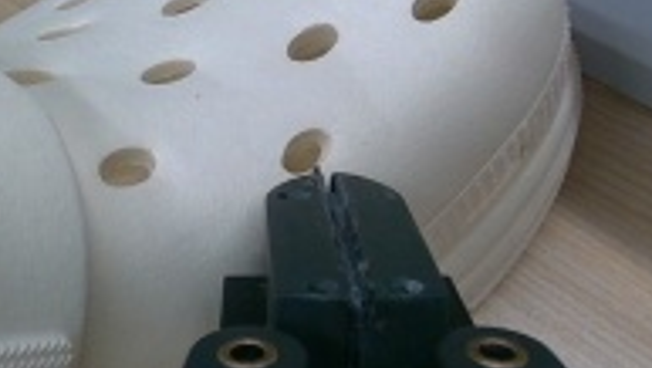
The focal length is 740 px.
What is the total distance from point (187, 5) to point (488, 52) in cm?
5.0

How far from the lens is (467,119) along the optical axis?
11.1cm

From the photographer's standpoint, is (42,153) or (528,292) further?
(528,292)

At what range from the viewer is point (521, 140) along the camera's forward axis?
0.122 meters

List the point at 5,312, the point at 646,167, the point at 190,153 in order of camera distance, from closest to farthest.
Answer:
the point at 5,312 < the point at 190,153 < the point at 646,167

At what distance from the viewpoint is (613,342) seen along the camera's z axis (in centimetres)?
15.4

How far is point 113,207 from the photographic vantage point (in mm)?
91

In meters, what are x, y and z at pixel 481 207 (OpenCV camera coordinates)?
(0.025, 0.004, 0.121)

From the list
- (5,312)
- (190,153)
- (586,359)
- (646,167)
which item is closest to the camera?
(5,312)

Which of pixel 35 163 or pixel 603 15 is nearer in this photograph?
pixel 35 163

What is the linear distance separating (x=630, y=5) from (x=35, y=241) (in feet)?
0.539

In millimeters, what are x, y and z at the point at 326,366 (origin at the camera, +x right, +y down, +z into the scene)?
(0, 19, 77)

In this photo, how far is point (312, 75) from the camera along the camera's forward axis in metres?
0.104

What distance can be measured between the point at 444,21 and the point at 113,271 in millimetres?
68

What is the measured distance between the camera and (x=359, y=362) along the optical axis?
76 millimetres

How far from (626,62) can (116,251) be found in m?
0.139

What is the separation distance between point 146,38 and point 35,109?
3.6 centimetres

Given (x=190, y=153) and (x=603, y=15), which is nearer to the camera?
(x=190, y=153)

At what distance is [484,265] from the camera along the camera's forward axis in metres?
0.141

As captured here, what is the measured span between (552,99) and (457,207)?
0.120ft

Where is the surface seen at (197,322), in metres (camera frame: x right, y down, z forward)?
(-0.015, 0.016, 0.083)

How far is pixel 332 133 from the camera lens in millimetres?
94

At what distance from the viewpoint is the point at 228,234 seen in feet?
0.278
